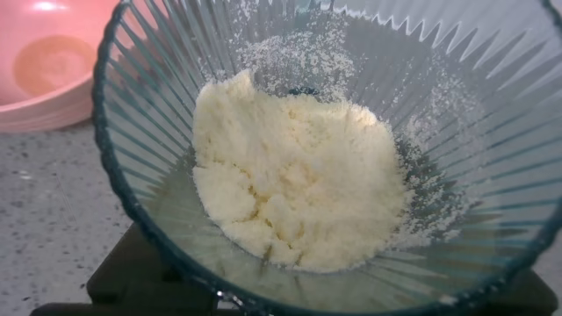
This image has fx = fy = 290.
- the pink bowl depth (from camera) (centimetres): 20.8
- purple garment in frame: no
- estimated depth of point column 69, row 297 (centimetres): 16.7
